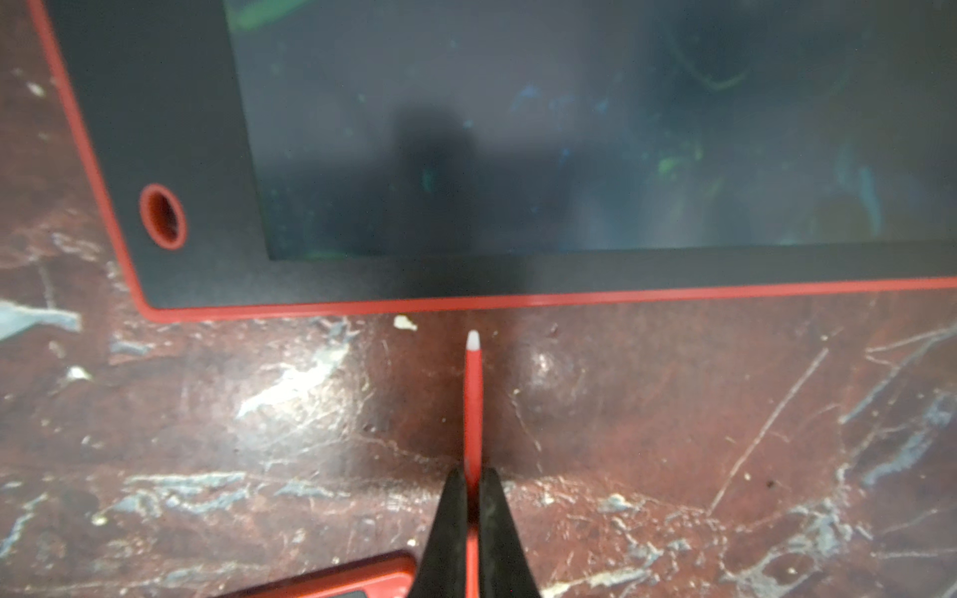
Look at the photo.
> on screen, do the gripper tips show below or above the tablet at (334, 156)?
below
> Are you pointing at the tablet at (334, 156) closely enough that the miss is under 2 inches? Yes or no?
no
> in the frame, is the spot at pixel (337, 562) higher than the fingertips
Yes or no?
no
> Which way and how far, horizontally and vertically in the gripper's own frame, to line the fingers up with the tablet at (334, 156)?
left by 1.1 inches; up by 3.2 inches
